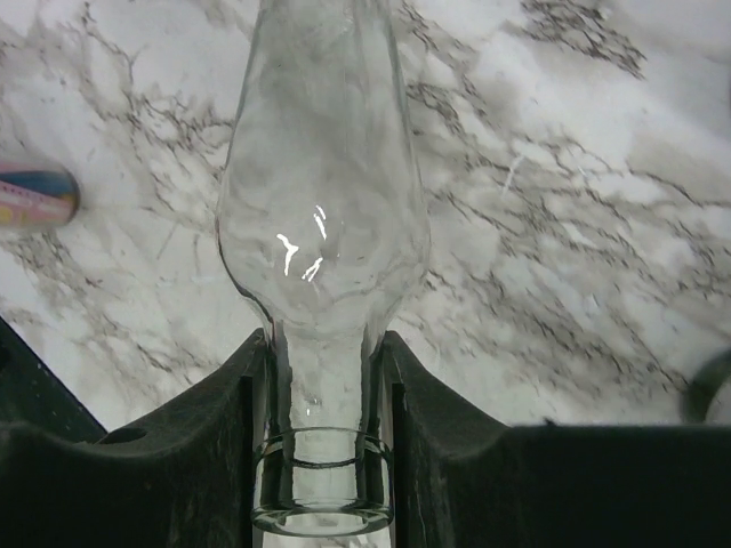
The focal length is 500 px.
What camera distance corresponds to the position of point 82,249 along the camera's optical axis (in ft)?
1.102

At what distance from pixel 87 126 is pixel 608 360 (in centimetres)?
35.4

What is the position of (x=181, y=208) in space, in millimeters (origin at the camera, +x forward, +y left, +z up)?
(316, 119, 42)

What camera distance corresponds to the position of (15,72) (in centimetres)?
34.0

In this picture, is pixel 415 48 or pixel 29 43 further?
pixel 29 43

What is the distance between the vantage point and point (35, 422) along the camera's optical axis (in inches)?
13.99

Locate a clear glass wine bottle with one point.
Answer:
(324, 206)

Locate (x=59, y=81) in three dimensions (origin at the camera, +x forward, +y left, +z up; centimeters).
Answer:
(33.2, 21.0, 13.3)

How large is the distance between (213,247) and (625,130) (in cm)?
24.1

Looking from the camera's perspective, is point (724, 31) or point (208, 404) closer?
point (208, 404)

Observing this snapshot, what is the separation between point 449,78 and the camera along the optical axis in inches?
10.68

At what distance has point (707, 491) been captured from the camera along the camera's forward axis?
0.032 meters

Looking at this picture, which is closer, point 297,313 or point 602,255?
point 297,313

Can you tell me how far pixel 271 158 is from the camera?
0.415 feet

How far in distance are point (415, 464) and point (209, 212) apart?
0.865 feet

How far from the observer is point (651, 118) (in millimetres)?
250

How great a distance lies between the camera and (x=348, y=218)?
0.410 ft

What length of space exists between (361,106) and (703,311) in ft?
0.707
